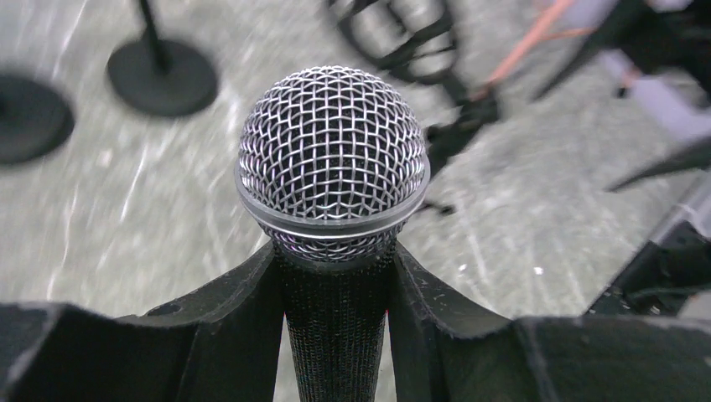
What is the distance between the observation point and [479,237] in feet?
1.45

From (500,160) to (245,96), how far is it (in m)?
0.35

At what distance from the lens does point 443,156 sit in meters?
0.26

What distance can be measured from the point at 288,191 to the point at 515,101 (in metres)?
0.56

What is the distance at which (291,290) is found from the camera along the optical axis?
11.5cm

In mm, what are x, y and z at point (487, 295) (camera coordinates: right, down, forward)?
(154, 106, 417)

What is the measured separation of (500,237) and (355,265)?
1.301ft

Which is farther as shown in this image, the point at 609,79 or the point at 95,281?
the point at 609,79

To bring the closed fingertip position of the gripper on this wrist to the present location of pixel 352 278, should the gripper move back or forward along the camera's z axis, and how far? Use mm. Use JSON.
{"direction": "back", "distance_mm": 43}

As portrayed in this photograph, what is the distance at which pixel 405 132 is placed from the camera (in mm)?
90

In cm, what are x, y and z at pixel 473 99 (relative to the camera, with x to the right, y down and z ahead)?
(7.3, -6.4, 22.3)

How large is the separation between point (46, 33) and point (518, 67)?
63.8cm

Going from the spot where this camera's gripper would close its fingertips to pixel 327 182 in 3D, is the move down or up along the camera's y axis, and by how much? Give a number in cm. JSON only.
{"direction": "up", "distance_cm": 2.2}

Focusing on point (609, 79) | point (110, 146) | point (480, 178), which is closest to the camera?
point (110, 146)

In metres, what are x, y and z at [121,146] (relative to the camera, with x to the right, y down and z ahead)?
(-0.239, -0.058, 0.368)

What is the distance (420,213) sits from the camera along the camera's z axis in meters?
0.43

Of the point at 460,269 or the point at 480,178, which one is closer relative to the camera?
the point at 460,269

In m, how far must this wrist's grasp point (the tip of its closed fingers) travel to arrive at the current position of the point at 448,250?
0.30

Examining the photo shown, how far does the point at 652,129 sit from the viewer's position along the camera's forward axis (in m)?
0.63

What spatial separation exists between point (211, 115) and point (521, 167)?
0.41 metres

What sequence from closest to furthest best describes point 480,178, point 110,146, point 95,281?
1. point 95,281
2. point 110,146
3. point 480,178

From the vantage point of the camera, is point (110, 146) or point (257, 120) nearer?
point (257, 120)

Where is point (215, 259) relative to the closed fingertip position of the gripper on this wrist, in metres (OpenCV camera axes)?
(-0.129, 0.037, 0.203)

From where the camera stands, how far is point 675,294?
0.47 meters

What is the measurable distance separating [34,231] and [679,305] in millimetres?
742

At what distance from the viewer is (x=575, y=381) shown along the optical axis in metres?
0.03

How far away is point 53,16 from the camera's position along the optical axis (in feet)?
1.32
